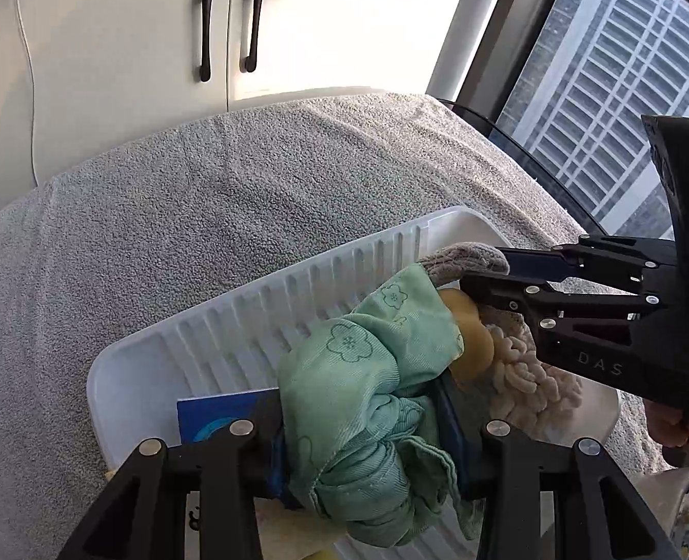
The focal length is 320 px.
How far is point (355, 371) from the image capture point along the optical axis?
0.287ft

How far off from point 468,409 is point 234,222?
0.618 ft

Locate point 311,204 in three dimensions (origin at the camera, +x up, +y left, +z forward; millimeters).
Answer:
(56, 25, 232)

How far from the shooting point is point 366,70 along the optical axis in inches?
17.03

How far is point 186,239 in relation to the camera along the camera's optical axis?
0.20m

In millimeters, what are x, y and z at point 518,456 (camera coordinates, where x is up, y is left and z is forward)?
(-43, -41, 59)

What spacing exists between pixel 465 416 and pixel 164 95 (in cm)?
43.0

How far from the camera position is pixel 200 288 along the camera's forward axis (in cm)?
18.2

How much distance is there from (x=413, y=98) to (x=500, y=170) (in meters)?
0.17

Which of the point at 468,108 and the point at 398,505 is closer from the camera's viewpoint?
the point at 398,505

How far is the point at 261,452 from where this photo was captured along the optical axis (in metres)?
0.07

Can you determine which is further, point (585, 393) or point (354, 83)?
point (354, 83)

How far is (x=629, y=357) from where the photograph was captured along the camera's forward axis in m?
0.07

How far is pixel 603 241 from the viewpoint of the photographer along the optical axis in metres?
0.15

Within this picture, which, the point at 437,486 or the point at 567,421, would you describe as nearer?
the point at 437,486

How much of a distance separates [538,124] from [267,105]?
678mm

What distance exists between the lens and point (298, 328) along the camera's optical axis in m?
0.18
